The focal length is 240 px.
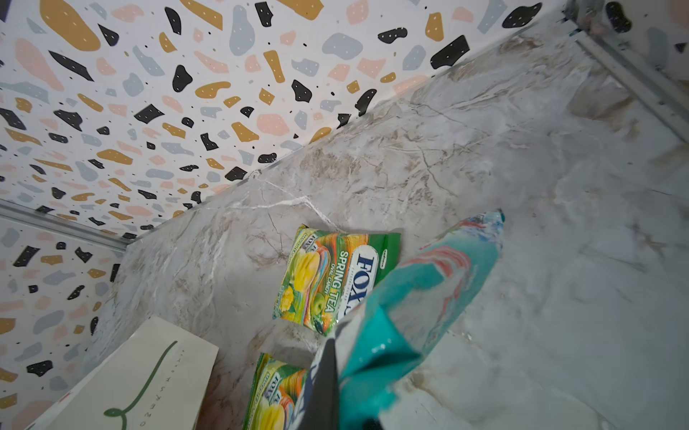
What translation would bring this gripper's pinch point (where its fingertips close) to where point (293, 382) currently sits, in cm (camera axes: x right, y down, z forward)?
(-5.0, 12.5, 17.2)

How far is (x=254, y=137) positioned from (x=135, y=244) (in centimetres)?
54.9

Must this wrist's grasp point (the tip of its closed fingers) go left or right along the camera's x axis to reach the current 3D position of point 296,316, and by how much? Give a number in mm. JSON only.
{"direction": "left", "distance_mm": 52}

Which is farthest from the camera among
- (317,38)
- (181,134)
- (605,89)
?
(181,134)

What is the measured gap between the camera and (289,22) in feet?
1.132

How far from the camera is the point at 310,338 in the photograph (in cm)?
31.4

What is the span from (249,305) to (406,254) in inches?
10.36

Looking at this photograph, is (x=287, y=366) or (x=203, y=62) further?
(x=203, y=62)

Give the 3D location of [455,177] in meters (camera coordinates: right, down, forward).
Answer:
(0.146, -0.042, 0.302)

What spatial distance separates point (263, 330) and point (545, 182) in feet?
1.288

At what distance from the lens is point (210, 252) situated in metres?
0.510

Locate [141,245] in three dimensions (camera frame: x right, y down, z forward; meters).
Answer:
(-0.582, 0.090, 0.709)

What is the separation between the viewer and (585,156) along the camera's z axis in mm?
241

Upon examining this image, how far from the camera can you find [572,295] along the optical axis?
20.2 cm

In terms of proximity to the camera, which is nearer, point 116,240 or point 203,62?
point 203,62

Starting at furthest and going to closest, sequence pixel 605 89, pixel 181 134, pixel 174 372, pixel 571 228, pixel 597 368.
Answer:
1. pixel 181 134
2. pixel 174 372
3. pixel 605 89
4. pixel 571 228
5. pixel 597 368

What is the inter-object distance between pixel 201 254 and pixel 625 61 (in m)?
0.722

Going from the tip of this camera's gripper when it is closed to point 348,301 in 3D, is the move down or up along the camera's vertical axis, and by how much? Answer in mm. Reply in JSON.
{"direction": "down", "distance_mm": 48}

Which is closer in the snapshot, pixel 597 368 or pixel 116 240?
pixel 597 368

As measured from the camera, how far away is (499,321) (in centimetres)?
21.8

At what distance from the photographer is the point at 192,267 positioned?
1.719 feet

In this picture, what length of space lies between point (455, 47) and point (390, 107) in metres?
0.128

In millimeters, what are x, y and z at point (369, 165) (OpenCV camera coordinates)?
(48, -71, 383)

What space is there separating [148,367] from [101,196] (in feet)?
1.814

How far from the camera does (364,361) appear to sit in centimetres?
7.5

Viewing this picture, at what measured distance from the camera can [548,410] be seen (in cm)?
18.2

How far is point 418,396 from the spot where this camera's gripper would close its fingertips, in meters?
0.191
